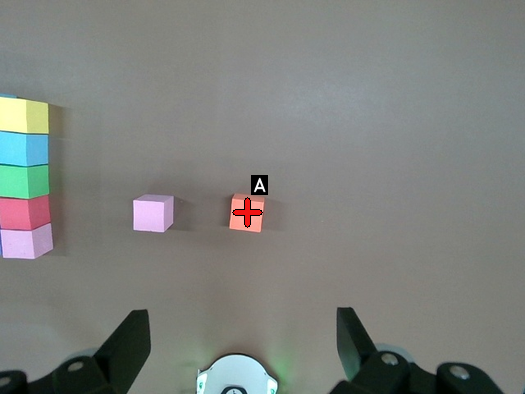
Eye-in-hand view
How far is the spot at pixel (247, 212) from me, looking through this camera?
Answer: 60.9 centimeters.
